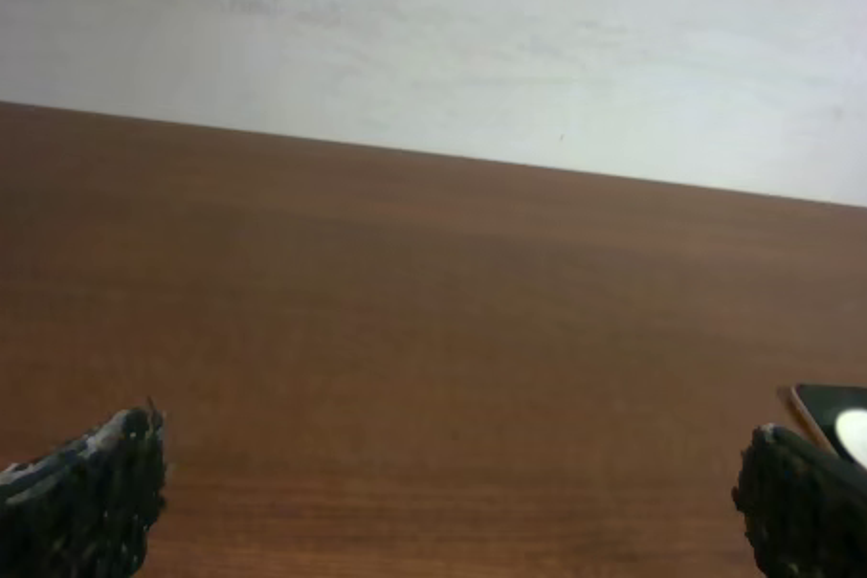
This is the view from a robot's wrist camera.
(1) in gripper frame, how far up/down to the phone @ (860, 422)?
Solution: 7.2 inches down
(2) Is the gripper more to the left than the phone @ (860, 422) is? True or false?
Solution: true
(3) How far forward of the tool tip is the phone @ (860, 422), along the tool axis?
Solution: around 8.0 inches
